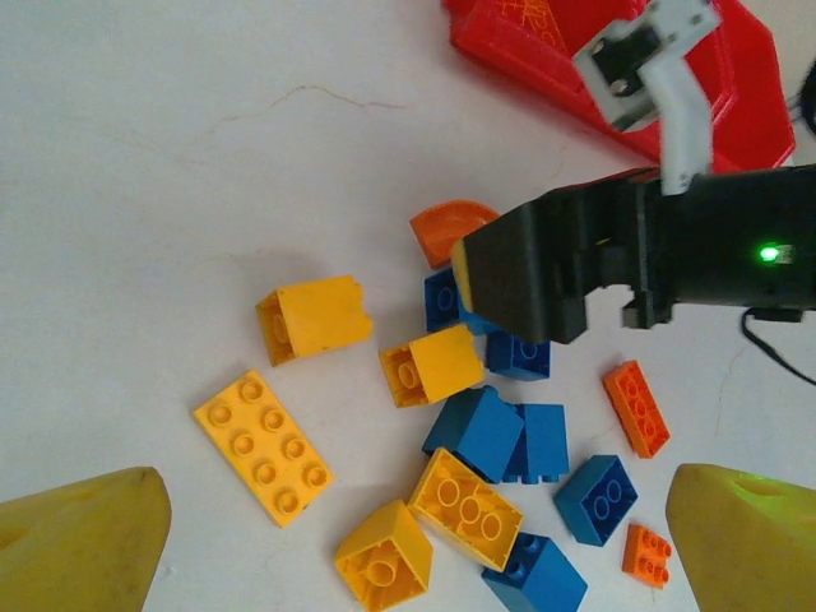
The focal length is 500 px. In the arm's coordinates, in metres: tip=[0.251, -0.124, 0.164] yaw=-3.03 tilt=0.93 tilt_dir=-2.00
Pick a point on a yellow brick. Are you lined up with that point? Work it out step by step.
Yellow brick: pixel (245, 420)
Spot straight below the gripper: (221, 478)
Error right in the picture ≈ 0.006 m
Error up in the picture ≈ 0.025 m
Picture right, in the arm's axes = (cos(yaw), sin(yaw)) = (cos(-3.03), sin(-3.03)) = (-0.994, -0.111)
Picture up, in the arm's axes = (-sin(yaw), cos(yaw)) = (0.111, -0.994)
Move = error right * picture right + error up * picture up = 0.006 * (-0.994, -0.111) + 0.025 * (0.111, -0.994) = (-0.003, -0.026) m
Target = tip + move = (0.251, -0.124) + (-0.003, -0.026) = (0.248, -0.150) m
Distance to move = sqrt((-0.003)^2 + (-0.026)^2) = 0.026 m
Lined up (within 0.02 m)? 0.026 >= 0.02, so no
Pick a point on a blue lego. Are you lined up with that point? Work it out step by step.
Blue lego: pixel (593, 502)
Spot straight below the gripper: (221, 478)
Error right in the picture ≈ 0.212 m
Error up in the picture ≈ -0.019 m
Picture right, in the arm's axes = (cos(yaw), sin(yaw)) = (cos(-3.03), sin(-3.03)) = (-0.994, -0.111)
Picture up, in the arm's axes = (-sin(yaw), cos(yaw)) = (0.111, -0.994)
Move = error right * picture right + error up * picture up = 0.212 * (-0.994, -0.111) + (-0.019) * (0.111, -0.994) = (-0.213, -0.005) m
Target = tip + move = (0.251, -0.124) + (-0.213, -0.005) = (0.038, -0.129) m
Distance to move = sqrt((-0.213)^2 + (-0.005)^2) = 0.213 m
Lined up (within 0.02 m)? 0.213 >= 0.02, so no
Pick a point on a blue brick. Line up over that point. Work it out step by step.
Blue brick: pixel (477, 426)
Spot straight below the gripper: (221, 478)
Error right in the picture ≈ 0.115 m
Error up in the picture ≈ 0.023 m
Picture right, in the arm's axes = (cos(yaw), sin(yaw)) = (cos(-3.03), sin(-3.03)) = (-0.994, -0.111)
Picture up, in the arm's axes = (-sin(yaw), cos(yaw)) = (0.111, -0.994)
Move = error right * picture right + error up * picture up = 0.115 * (-0.994, -0.111) + 0.023 * (0.111, -0.994) = (-0.112, -0.036) m
Target = tip + move = (0.251, -0.124) + (-0.112, -0.036) = (0.139, -0.160) m
Distance to move = sqrt((-0.112)^2 + (-0.036)^2) = 0.118 m
Lined up to begin with (within 0.02 m)? 0.118 >= 0.02, so no
